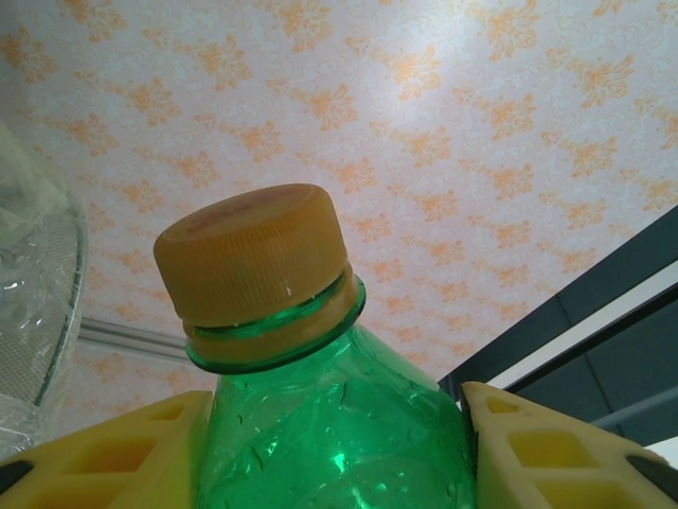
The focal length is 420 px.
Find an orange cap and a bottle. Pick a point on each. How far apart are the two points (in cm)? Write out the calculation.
Orange cap: pixel (260, 251), depth ≈ 6.8 cm
Bottle: pixel (325, 421), depth ≈ 7.3 cm
Gap across the image ≈ 3.2 cm
Depth gap = 7.3 - 6.8 = 0.5 cm
Distance = sqrt(gap across the image^2 + depth gap^2) = sqrt(3.2^2 + 0.5^2) = 3.2 cm
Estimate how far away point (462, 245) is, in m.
0.61
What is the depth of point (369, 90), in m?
0.44
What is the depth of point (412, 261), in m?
0.64
